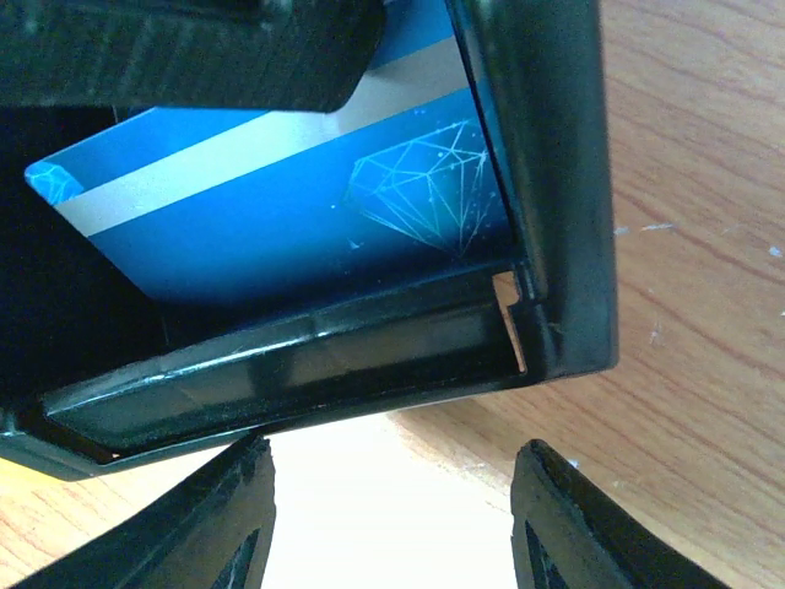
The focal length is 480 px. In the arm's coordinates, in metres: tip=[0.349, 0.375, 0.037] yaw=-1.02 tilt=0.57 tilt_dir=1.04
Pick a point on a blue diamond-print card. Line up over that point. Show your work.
Blue diamond-print card: pixel (243, 214)
Spot straight below the gripper: (427, 426)
Gap right in the image ≈ -0.027 m
Gap up in the image ≈ 0.047 m
Image right, in the arm's axes = (cos(yaw), sin(yaw)) = (cos(-1.02), sin(-1.02)) = (0.523, -0.852)
Image up, in the arm's axes = (-sin(yaw), cos(yaw)) = (0.852, 0.523)
Move = gap right × image right + gap up × image up = -0.027 × (0.523, -0.852) + 0.047 × (0.852, 0.523) = (0.026, 0.048) m
Goal = tip + move = (0.349, 0.375) + (0.026, 0.048) = (0.375, 0.423) m
Length of the move = √(0.026² + 0.048²) = 0.055 m
Lined up already (within 0.02 m)? 0.055 ≥ 0.02, so no
